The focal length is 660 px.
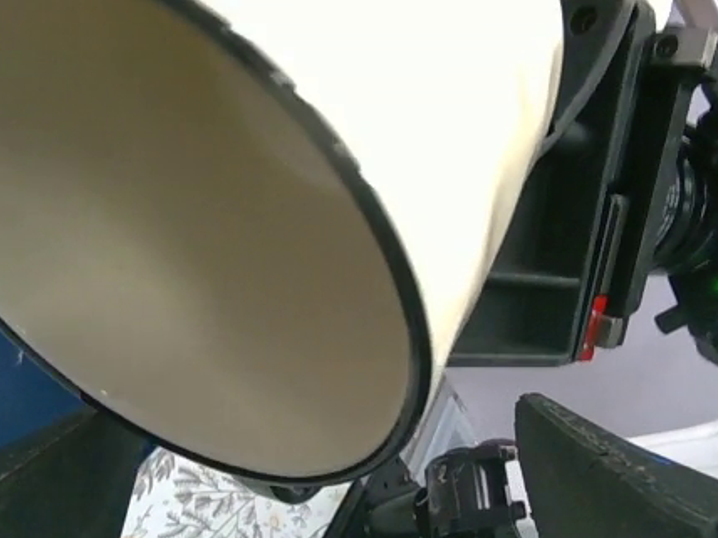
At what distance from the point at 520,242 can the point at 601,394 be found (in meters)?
0.66

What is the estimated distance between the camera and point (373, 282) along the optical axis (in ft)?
0.24

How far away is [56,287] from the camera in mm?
105

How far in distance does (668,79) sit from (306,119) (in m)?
0.15

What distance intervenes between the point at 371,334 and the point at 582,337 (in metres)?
0.12

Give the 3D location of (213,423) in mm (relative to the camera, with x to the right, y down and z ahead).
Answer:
(-24, 25, 105)

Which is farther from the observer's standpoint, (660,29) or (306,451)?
(660,29)

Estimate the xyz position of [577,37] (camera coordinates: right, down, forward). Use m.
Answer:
(0.056, -0.059, 0.176)

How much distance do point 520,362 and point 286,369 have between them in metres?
0.10

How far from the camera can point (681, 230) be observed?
9.26 inches

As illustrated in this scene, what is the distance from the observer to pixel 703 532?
71mm

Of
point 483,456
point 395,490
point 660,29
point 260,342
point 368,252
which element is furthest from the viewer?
point 395,490

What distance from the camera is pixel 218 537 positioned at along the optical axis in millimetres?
444

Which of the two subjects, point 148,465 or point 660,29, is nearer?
point 660,29

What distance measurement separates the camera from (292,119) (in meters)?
0.06

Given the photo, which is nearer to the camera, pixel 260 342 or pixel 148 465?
pixel 260 342

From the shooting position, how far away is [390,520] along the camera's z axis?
55.2 centimetres

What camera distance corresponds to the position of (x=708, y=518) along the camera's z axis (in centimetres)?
7.5

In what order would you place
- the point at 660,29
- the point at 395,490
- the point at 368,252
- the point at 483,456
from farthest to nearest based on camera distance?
the point at 395,490, the point at 483,456, the point at 660,29, the point at 368,252

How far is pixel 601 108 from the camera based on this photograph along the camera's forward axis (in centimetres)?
17.8

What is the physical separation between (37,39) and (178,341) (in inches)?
1.84

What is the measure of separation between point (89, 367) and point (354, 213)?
6.6 cm

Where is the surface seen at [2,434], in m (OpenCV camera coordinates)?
(-0.202, 0.094, 0.356)
